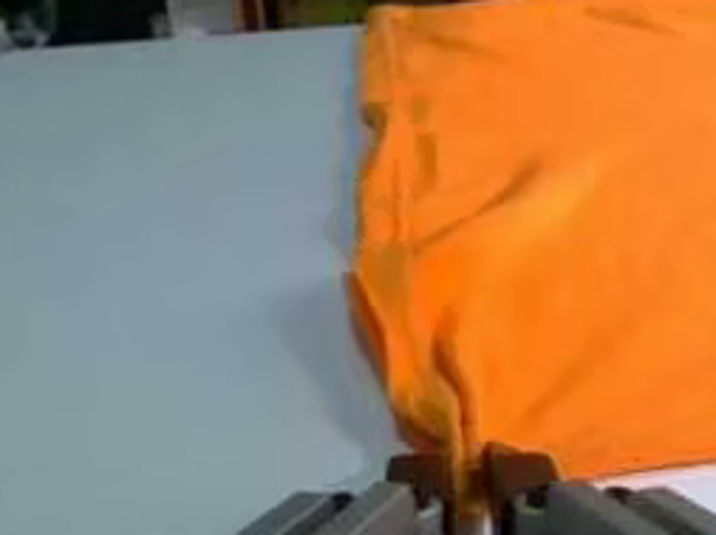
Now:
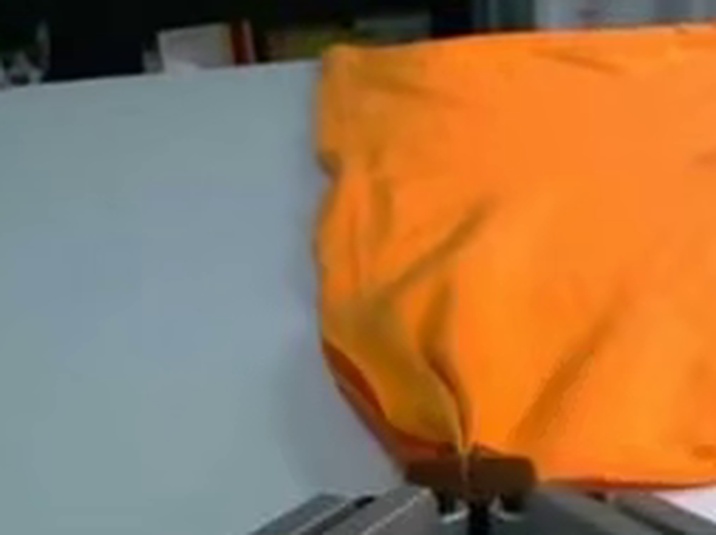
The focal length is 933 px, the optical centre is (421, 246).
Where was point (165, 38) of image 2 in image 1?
[174, 2]
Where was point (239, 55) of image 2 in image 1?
[249, 21]
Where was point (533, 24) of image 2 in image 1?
out of view
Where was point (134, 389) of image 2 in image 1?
[118, 389]
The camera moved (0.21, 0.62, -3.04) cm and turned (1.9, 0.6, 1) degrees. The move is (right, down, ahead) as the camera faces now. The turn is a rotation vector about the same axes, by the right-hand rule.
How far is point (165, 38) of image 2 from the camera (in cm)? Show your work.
Match in image 1: (174, 2)
Lens distortion: small
Corrected for the turn = (174, 2) rotated by (-1.9, -0.6, -1) degrees = (162, 39)
Shift in x = 162 − 165 = -3 px, too small to triangulate
Depth ≈ 175.9 cm
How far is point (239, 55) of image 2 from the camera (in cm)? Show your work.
Match in image 1: (249, 21)
Lens distortion: small
Corrected for the turn = (249, 21) rotated by (-1.9, -0.6, -1) degrees = (237, 56)
Shift in x = 237 − 239 = -2 px, too small to triangulate
Depth ≈ 180.2 cm
